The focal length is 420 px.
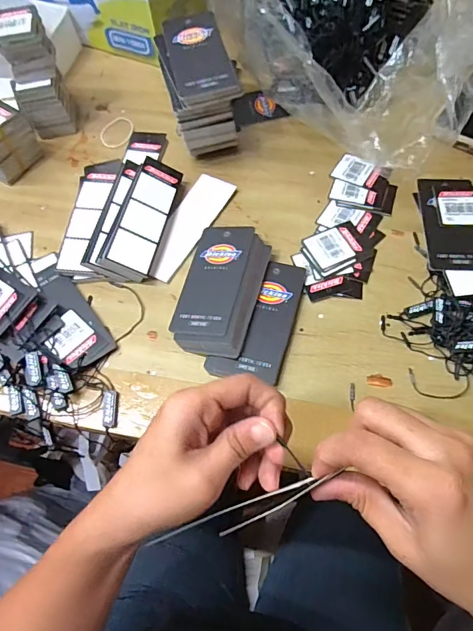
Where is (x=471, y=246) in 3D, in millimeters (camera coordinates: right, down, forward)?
(200, -57, 361)

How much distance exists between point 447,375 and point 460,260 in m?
0.102

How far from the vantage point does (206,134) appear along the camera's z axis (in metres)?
0.413

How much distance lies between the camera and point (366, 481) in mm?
191

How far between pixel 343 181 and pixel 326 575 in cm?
40.5

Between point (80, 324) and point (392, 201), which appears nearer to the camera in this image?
point (80, 324)

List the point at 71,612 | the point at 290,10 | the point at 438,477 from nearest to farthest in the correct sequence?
1. the point at 438,477
2. the point at 71,612
3. the point at 290,10

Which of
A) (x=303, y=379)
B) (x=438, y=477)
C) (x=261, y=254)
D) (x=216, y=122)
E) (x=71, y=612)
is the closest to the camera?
(x=438, y=477)

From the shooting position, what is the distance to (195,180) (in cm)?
42.9

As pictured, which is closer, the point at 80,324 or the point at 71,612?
the point at 71,612

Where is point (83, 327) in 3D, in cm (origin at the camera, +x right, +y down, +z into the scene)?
(-12.6, 1.1, 34.9)

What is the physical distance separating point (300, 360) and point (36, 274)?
245 mm

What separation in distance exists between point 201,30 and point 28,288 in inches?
11.04

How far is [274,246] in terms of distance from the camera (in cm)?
38.6

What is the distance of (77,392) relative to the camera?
326 millimetres

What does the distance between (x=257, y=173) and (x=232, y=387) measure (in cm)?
28.2

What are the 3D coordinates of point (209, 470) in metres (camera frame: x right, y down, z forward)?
(-0.013, 0.075, 0.197)

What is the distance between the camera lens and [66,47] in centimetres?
53.9

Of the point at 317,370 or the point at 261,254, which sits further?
the point at 261,254

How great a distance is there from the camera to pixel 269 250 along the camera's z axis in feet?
1.200

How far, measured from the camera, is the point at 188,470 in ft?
0.637

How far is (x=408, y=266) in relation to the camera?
0.364 m

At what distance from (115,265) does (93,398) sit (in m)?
0.113
